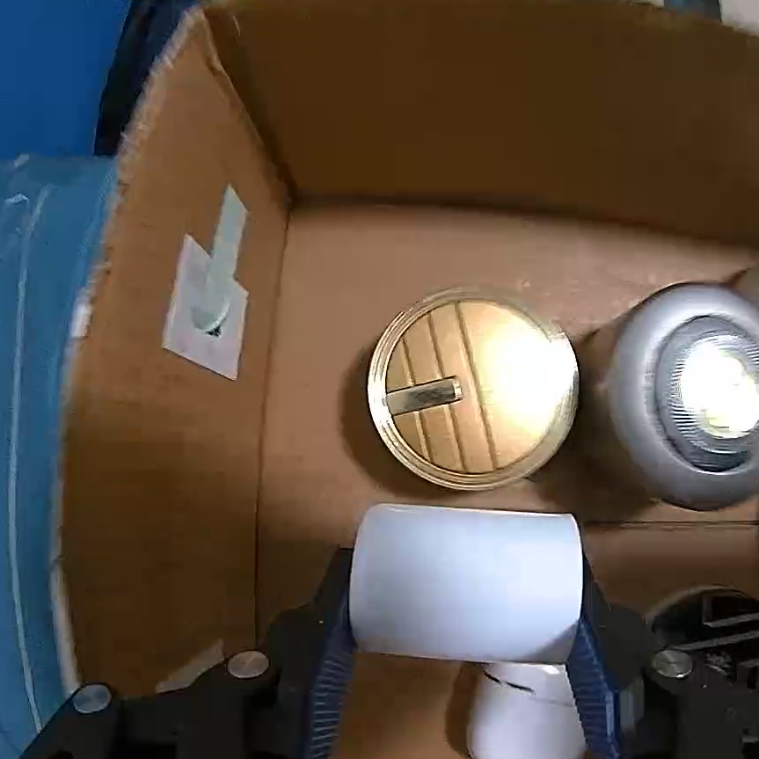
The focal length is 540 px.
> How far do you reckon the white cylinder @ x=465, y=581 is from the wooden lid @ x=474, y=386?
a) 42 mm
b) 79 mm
b
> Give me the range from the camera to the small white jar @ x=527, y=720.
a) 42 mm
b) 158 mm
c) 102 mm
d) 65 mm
b
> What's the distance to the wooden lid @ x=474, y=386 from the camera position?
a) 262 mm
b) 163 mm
b
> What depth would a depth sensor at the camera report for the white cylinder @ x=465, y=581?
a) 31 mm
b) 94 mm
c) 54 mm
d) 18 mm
b
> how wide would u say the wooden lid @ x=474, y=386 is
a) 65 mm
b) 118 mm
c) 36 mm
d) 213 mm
a
